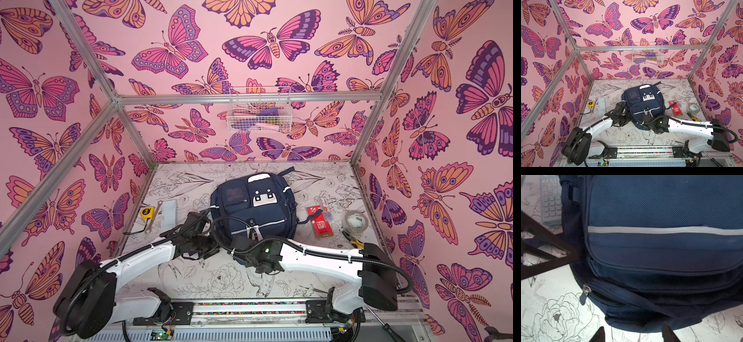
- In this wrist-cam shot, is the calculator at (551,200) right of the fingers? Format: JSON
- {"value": false}
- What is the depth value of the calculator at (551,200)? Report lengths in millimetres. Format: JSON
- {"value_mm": 225}
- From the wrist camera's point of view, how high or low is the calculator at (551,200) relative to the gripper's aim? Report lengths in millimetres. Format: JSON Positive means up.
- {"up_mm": 105}
